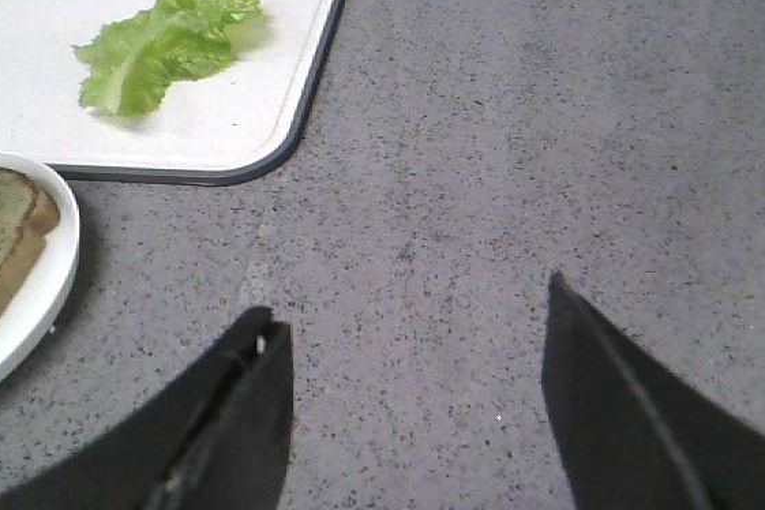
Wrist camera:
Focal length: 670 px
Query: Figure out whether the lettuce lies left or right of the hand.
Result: left
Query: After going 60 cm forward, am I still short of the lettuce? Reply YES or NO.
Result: NO.
